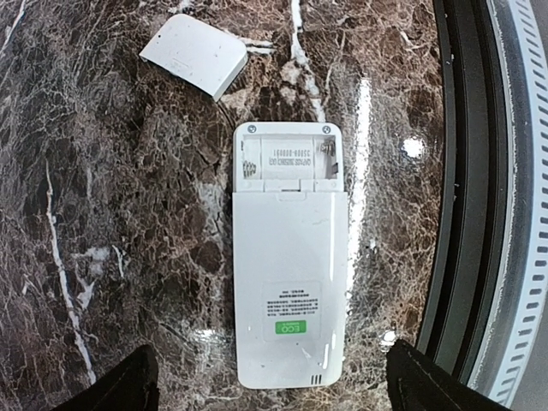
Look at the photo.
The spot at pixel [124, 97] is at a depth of fifteen centimetres.
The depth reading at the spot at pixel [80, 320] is fifteen centimetres.
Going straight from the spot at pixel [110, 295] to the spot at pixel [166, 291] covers four centimetres.
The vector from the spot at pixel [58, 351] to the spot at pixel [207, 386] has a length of eleven centimetres.
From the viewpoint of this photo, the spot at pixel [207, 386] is fifteen centimetres away.
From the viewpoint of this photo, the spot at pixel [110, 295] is fifteen centimetres away.
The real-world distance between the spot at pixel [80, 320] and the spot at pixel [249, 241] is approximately twelve centimetres.
